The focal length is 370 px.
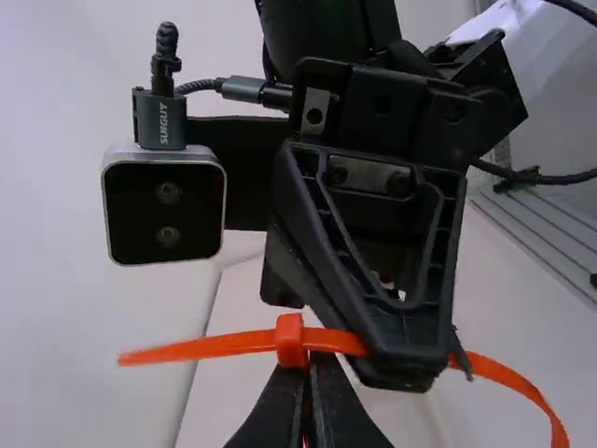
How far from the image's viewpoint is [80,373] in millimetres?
472

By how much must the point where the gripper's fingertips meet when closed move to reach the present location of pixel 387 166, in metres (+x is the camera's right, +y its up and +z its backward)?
(0.027, 0.055, -0.030)

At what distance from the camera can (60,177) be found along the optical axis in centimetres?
56.3

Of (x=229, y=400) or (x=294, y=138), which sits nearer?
(x=294, y=138)

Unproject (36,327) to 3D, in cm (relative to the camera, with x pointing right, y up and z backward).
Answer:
(-32.8, -12.1, -43.8)

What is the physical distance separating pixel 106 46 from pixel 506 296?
0.944 m

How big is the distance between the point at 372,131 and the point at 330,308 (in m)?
0.076

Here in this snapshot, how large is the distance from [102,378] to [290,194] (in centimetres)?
52.8

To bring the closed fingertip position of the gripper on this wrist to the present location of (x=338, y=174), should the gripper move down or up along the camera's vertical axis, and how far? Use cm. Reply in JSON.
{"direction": "up", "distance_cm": 5.3}

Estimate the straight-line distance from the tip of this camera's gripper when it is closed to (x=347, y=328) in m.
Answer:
0.019

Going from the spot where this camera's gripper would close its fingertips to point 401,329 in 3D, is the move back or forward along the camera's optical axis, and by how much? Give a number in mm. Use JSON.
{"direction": "back", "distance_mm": 19}

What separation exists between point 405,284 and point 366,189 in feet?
0.117

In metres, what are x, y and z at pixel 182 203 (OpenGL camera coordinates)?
(-0.047, 0.009, -0.137)

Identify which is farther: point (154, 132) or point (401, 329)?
point (154, 132)

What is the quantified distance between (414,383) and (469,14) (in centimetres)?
93.0

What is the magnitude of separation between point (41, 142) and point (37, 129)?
0.021 m

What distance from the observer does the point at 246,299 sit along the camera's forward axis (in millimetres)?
870

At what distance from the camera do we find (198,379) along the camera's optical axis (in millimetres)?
683

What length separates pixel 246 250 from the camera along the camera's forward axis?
1.026 meters

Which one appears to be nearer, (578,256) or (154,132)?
(154,132)

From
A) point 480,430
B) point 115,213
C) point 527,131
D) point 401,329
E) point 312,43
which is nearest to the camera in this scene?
point 401,329

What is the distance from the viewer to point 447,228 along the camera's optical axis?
11.0cm

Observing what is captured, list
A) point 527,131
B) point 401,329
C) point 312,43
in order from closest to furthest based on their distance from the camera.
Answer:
point 401,329, point 312,43, point 527,131

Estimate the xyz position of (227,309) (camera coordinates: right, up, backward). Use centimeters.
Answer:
(-18.6, -19.2, -85.4)

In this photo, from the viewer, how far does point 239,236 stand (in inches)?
39.75

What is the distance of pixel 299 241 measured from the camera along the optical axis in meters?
0.108

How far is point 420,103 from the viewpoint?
0.433 feet
